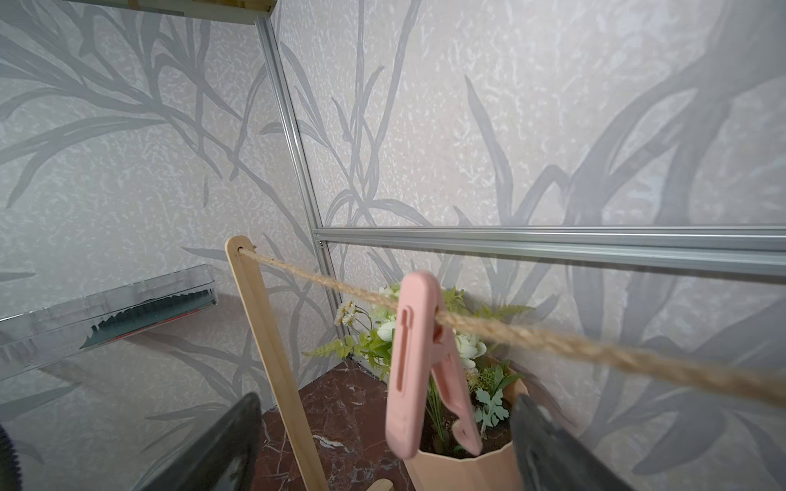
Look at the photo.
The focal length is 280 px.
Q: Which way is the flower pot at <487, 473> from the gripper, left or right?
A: right
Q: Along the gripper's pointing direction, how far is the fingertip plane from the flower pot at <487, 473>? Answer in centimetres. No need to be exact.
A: approximately 11 cm
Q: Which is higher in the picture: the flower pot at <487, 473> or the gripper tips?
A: the gripper tips
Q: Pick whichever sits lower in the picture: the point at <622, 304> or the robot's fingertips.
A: the robot's fingertips
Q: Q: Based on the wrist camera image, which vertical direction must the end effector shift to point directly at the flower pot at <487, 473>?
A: down
